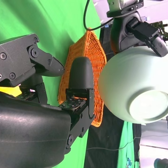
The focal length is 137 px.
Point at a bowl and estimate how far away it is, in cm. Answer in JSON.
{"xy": [137, 89], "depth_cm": 26.9}
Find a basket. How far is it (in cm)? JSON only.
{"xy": [97, 58], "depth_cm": 55.0}
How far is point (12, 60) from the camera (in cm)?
9.5
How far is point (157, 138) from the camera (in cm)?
155.2
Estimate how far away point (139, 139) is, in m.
1.179
